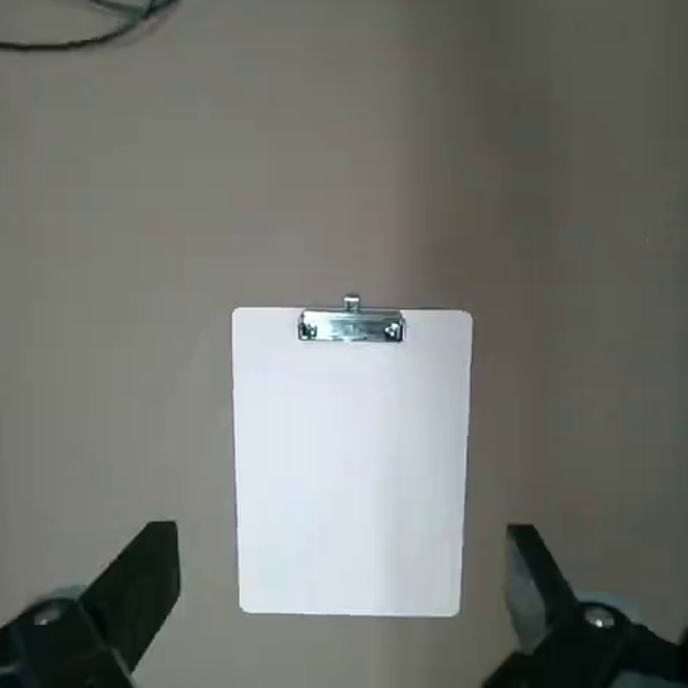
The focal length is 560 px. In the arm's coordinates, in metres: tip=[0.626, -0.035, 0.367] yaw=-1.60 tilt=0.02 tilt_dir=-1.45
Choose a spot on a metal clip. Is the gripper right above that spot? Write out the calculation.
Metal clip: pixel (351, 323)
Where the gripper would land: (366, 357)
Offset right in the picture ≈ -0.013 m
Offset up in the picture ≈ 0.032 m
Picture right, in the arm's axes = (cos(yaw), sin(yaw)) = (cos(-1.60), sin(-1.60)) = (-0.029, -1.000)
Picture up, in the arm's axes = (-sin(yaw), cos(yaw)) = (1.000, -0.029)
Move = offset right * picture right + offset up * picture up = -0.013 * (-0.029, -1.000) + 0.032 * (1.000, -0.029) = (0.032, 0.012) m
New position = tip + move = (0.626, -0.035) + (0.032, 0.012) = (0.658, -0.023) m
Distance to move = sqrt(0.032^2 + 0.012^2) = 0.034 m
Lined up (within 0.02 m)? 0.034 >= 0.02, so no
